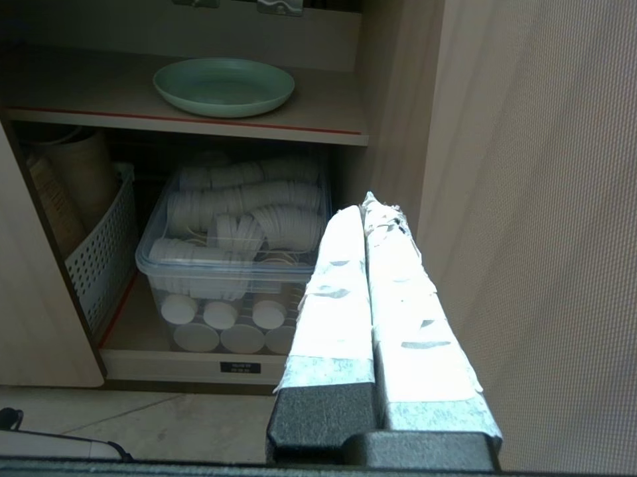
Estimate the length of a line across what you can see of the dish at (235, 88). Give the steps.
Real size ≈ 19.8 cm
Endpoints: (154, 88), (294, 88)
Size in the image = 294 - 154 = 140 px
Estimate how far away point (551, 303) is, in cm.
20.1
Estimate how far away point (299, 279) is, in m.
0.651
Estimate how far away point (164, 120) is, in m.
0.562
